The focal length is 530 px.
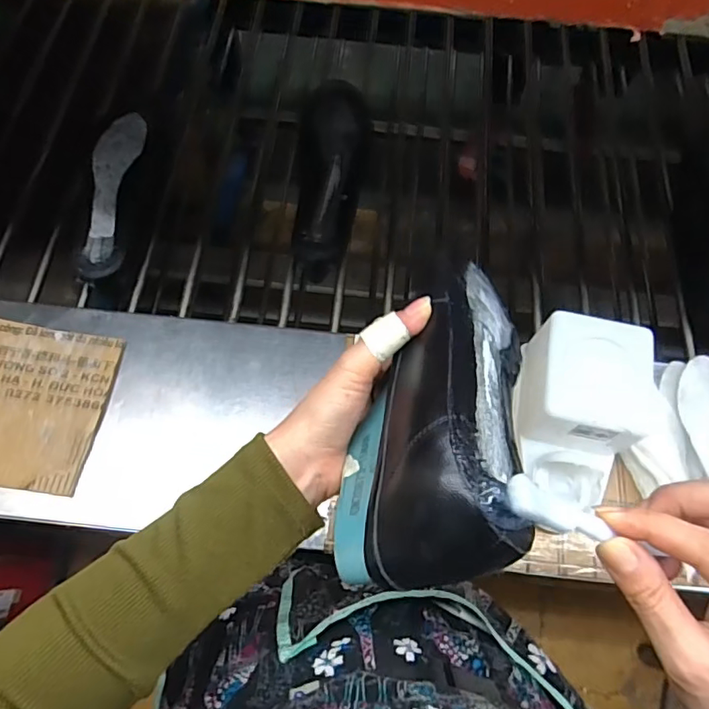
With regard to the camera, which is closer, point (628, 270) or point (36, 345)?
point (36, 345)

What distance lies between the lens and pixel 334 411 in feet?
0.956

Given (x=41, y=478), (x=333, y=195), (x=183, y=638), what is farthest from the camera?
(x=333, y=195)

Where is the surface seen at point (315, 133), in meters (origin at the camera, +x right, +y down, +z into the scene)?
(-0.050, -0.282, 0.672)

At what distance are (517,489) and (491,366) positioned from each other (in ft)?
0.344

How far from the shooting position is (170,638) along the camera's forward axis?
27.5 centimetres

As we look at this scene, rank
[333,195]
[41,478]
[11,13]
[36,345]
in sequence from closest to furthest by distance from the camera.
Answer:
[41,478], [36,345], [333,195], [11,13]

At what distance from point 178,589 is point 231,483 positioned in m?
0.059

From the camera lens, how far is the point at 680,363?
566mm

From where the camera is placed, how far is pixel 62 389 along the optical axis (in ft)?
1.881

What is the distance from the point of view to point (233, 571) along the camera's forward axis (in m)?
0.281

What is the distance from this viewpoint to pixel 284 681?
1.050 ft

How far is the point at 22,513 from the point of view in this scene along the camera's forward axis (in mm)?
531

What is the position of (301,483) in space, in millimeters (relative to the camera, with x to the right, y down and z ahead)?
(-30, 72, 293)

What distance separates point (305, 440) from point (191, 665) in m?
0.225

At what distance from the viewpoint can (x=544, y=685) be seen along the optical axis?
1.161 feet

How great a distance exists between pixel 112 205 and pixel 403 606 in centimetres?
57.5

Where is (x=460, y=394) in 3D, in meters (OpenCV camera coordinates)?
(0.050, 0.019, 0.248)

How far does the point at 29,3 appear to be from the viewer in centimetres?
88.7

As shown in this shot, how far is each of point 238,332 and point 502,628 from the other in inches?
15.90

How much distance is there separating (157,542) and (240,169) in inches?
43.63

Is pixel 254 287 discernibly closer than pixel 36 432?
No

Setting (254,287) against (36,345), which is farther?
(254,287)
